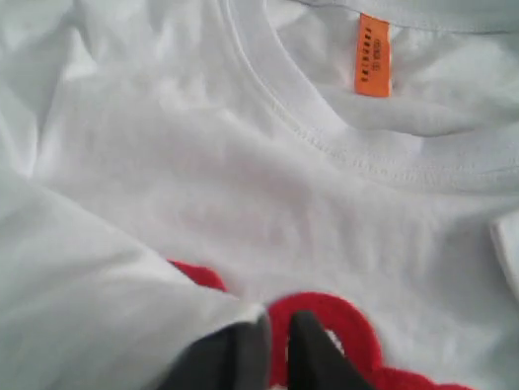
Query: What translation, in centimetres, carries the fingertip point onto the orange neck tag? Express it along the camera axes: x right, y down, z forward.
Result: [4.8, -10.3, 9.5]
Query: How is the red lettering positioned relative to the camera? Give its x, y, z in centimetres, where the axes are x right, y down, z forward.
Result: [2.6, 3.5, 15.6]
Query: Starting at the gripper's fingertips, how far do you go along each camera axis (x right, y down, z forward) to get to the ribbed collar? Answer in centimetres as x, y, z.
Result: [5.2, -5.8, 6.9]
